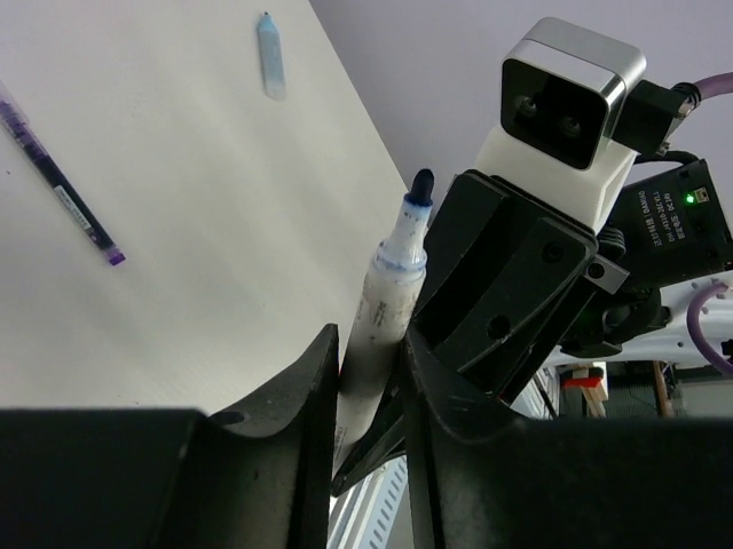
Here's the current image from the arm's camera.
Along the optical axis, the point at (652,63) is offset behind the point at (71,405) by 0.28 m.
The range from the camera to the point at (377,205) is 0.60 m.
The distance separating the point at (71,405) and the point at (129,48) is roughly 0.27 m.
